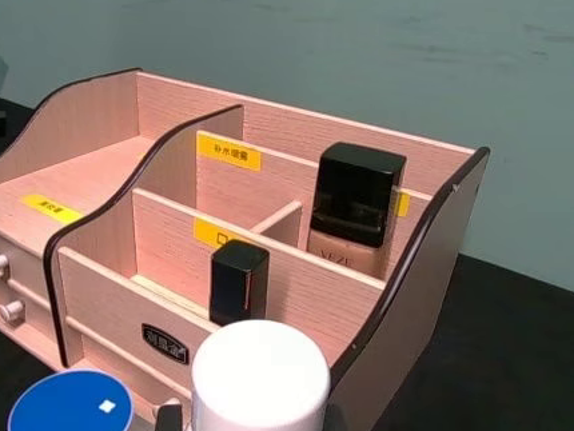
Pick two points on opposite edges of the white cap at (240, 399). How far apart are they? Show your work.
Physical span ~ 3.1 cm
Edge pixels: (193, 398), (326, 401)
Span in the image = sqrt((326 - 193)**2 + (401 - 398)**2) = 133 px
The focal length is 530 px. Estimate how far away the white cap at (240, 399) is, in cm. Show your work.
Distance from the camera = focal length * physical span / span in the image = 530 * 3.1 / 133 = 12.4 cm
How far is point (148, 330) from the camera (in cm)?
25.5
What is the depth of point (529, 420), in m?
0.303
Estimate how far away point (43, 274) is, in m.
0.301
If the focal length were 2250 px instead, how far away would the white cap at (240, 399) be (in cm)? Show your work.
Distance from the camera = focal length * physical span / span in the image = 2250 * 3.1 / 133 = 52.4 cm
